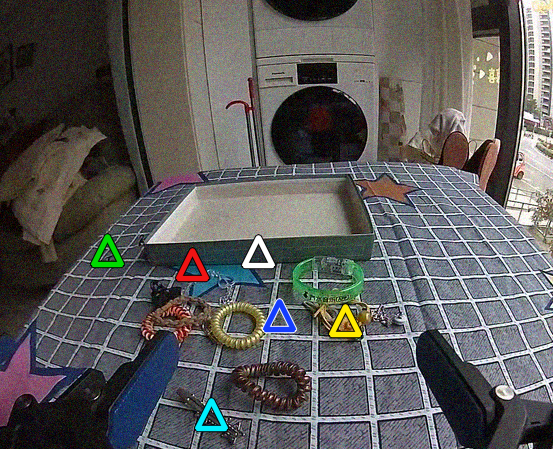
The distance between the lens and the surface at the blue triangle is 26 cm.
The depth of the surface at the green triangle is 42 cm.
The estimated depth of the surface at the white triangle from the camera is 33 cm.
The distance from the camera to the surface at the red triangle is 35 cm.
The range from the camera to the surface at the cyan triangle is 17 cm.
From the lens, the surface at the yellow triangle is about 23 cm away.
